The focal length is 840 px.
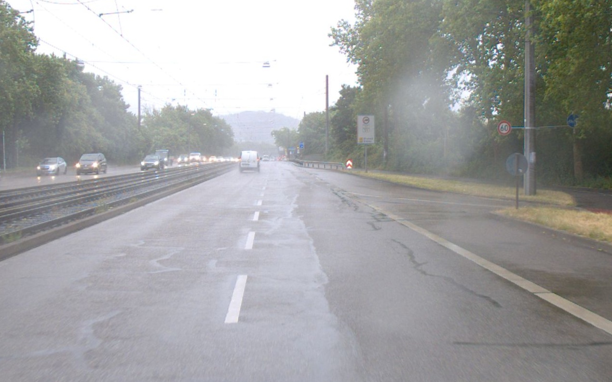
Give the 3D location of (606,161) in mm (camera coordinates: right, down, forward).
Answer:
(16049, -1503, 44615)

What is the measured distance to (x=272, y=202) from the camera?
2624 centimetres

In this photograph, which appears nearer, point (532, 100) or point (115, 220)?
point (115, 220)

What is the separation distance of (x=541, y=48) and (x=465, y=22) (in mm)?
4633

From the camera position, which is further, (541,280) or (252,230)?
(252,230)

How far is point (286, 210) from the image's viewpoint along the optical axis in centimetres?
2259

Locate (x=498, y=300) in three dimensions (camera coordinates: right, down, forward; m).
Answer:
(2.07, 1.12, 9.03)

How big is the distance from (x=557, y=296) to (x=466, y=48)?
1755 inches

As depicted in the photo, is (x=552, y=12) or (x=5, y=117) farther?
(x=5, y=117)

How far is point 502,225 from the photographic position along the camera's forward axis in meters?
18.2

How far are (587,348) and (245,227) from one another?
445 inches

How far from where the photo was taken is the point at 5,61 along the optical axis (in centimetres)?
6895

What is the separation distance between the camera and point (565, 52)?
35.9 meters

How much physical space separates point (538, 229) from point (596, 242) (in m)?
2.67

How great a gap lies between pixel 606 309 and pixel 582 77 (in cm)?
2731

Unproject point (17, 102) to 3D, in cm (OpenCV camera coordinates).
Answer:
(-2586, -757, 7523)

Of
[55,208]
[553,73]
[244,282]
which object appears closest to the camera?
[244,282]

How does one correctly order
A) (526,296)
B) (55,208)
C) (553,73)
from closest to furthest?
(526,296) < (55,208) < (553,73)

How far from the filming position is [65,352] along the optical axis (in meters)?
6.47

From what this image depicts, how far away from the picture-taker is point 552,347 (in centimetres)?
674

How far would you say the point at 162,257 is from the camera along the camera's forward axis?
1203 centimetres

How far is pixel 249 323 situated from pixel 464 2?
4023 centimetres

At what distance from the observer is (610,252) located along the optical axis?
43.9 ft
